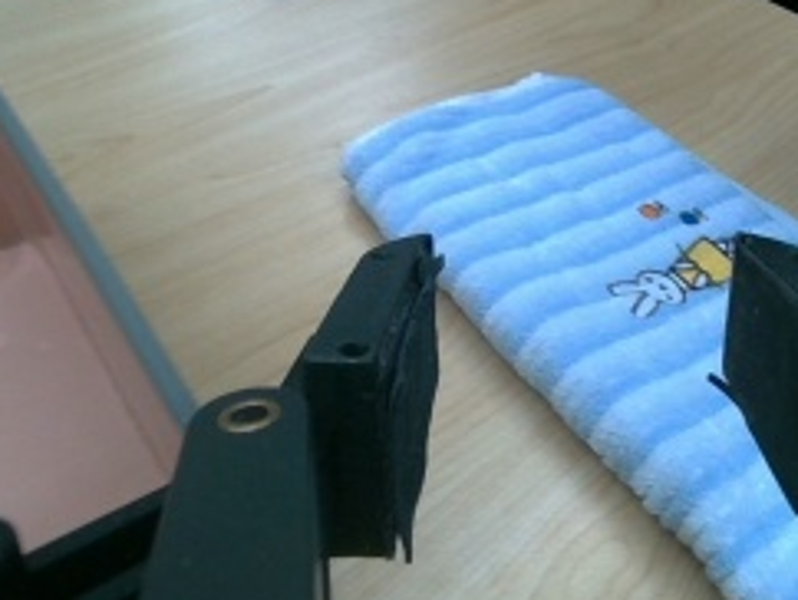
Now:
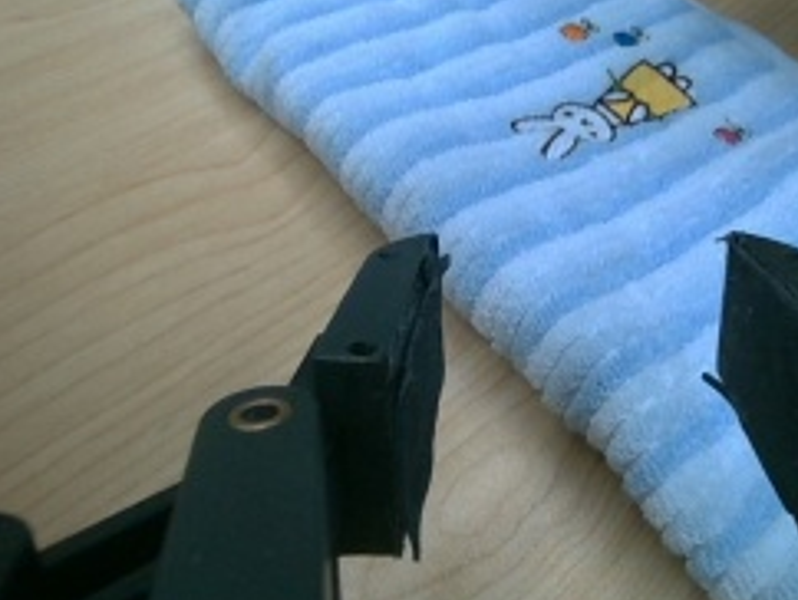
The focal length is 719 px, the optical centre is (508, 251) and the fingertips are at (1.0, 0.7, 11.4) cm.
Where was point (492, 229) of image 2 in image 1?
[605, 373]
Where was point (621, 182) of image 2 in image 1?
[693, 337]
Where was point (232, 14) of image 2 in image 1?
[389, 188]
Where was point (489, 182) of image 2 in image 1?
[599, 336]
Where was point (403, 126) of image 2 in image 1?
[531, 288]
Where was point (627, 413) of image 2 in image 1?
[711, 517]
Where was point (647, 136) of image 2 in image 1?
[710, 299]
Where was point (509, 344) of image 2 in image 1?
[618, 461]
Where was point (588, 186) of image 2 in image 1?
[669, 340]
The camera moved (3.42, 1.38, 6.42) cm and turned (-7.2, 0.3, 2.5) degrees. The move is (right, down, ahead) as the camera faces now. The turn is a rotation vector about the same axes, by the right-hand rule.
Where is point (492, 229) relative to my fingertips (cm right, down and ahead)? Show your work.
In image 1: (605, 373)
Lens distortion: small
Corrected for the turn = (605, 373) rotated by (7.2, -0.3, -2.5) degrees = (603, 277)
Parallax in x = 603 - 492 = 111 px
Pixels from centre = 603 - 508 = 95 px
Depth = (focal length * move right - pixels from centre * move ahead) / parallax = (719 * 3.42 - 95 * 6.42) / 111 = (2458.98 - 609.9) / 111 = 1849.08 / 111 = 16.7 cm
Right of the camera = (x - centre x) * depth / focal length = (492 - 508) * 16.7 / 719 = -0.4 cm
Down from the camera = (y - centre y) * depth / focal length = (229 - 251) * 16.7 / 719 = -0.5 cm
From the fingertips = (right, down, depth) - fingertips = (-0.4, -0.5, 16.7) - (1.0, 0.7, 11.4) = (-1.4, -1.2, 5.3) cm
Is that point where the fingertips would close? no
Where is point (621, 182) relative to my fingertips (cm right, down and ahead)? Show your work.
In image 1: (693, 337)
Lens distortion: small
Corrected for the turn = (693, 337) rotated by (7.2, -0.3, -2.5) degrees = (689, 238)
Parallax in x = 689 - 621 = 68 px
Pixels from centre = 689 - 508 = 181 px
Depth = (focal length * move right - pixels from centre * move ahead) / parallax = (719 * 3.42 - 181 * 6.42) / 68 = (2458.98 - 1162.02) / 68 = 1296.96 / 68 = 19.1 cm
Right of the camera = (x - centre x) * depth / focal length = (621 - 508) * 19.1 / 719 = 3.0 cm
Down from the camera = (y - centre y) * depth / focal length = (182 - 251) * 19.1 / 719 = -1.8 cm
From the fingertips = (right, down, depth) - fingertips = (3.0, -1.8, 19.1) - (1.0, 0.7, 11.4) = (2.0, -2.5, 7.7) cm
Is that point where the fingertips would close? no
